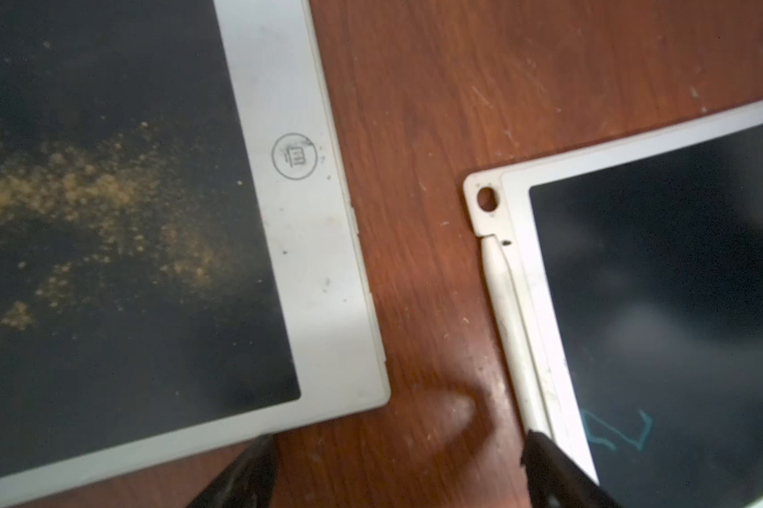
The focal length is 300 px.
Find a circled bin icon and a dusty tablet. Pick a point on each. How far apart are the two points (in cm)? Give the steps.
Circled bin icon: pixel (295, 155), depth ≈ 9.4 cm
Dusty tablet: pixel (117, 345), depth ≈ 8.8 cm
Offset across the image ≈ 7.3 cm
Depth offset = 9.4 - 8.8 = 0.6 cm
Total distance = √(offset across the image² + depth offset²) = √(7.3² + 0.6²) = 7.3 cm
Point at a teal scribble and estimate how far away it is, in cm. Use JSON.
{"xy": [617, 429], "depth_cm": 11.0}
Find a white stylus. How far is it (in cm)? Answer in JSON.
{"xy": [515, 322], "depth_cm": 10.3}
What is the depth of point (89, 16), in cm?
8.6
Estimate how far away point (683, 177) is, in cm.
11.3
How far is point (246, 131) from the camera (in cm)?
9.2
